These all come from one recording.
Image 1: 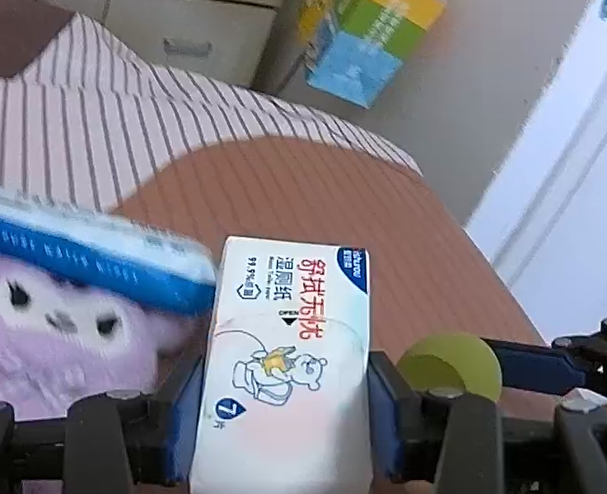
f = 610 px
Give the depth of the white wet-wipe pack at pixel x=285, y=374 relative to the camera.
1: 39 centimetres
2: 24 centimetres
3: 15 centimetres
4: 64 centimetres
3
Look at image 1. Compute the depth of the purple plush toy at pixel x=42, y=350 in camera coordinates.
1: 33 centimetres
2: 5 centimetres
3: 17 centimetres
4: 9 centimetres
3
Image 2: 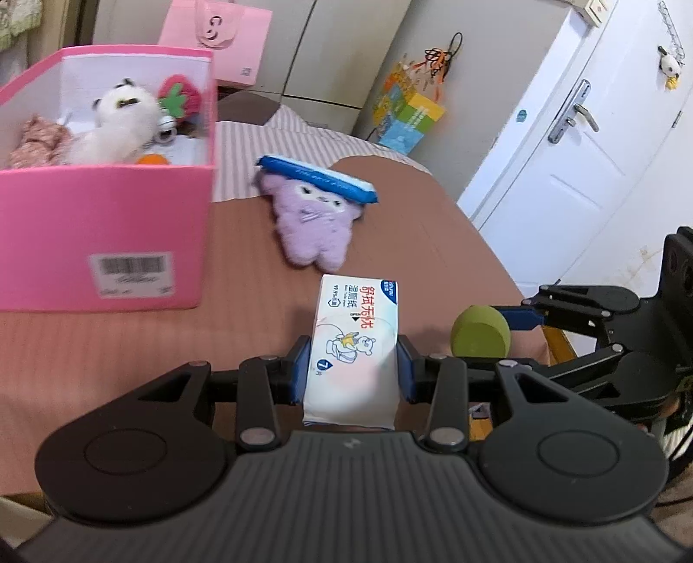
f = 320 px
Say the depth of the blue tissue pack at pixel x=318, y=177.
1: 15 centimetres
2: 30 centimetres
2
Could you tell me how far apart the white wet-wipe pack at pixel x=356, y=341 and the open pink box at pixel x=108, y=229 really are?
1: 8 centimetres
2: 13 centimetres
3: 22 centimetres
2
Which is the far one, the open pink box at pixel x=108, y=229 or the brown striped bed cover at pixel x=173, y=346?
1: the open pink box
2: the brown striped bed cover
2
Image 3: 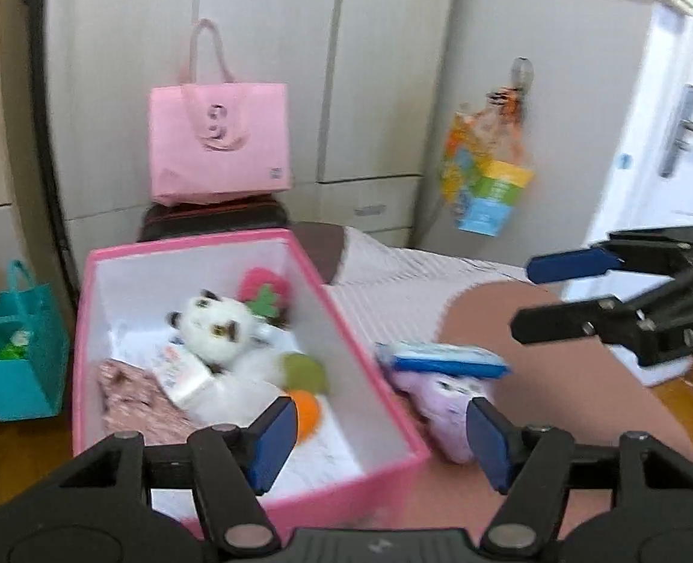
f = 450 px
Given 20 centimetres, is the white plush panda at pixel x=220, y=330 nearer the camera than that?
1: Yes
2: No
2
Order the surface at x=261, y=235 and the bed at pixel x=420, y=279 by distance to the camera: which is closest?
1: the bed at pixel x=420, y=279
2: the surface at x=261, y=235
2
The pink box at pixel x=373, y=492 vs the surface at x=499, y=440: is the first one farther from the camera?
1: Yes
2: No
1
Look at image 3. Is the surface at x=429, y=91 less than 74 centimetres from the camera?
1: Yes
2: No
2
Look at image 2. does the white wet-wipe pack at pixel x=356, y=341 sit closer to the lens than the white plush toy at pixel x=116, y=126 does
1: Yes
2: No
1
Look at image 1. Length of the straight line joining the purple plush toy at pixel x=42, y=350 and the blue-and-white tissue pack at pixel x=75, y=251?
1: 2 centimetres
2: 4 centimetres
2
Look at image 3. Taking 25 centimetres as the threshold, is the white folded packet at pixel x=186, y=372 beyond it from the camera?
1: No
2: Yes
2
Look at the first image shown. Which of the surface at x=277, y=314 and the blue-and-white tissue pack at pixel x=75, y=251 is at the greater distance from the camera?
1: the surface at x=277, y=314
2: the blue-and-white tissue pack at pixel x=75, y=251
2
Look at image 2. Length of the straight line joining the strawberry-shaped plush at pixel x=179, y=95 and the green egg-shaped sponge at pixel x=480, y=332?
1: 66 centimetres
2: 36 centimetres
2
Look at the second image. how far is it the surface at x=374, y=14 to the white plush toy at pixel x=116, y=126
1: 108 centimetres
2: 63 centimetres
1
